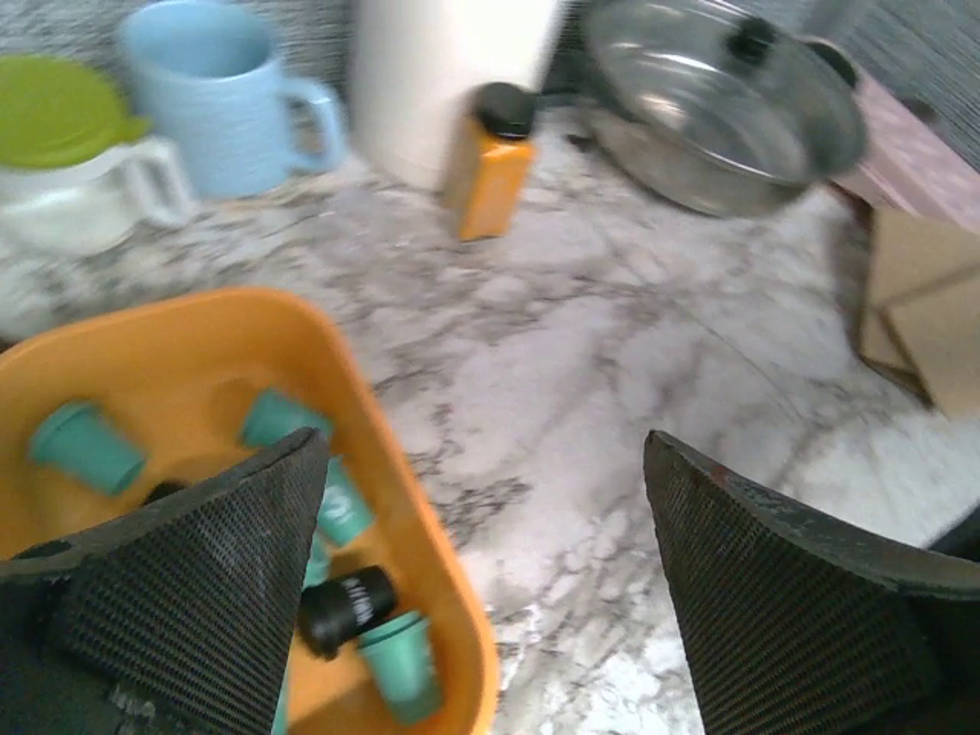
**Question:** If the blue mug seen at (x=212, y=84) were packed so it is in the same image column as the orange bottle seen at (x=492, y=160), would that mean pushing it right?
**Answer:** yes

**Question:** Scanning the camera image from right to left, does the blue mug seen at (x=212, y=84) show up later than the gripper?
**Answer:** yes

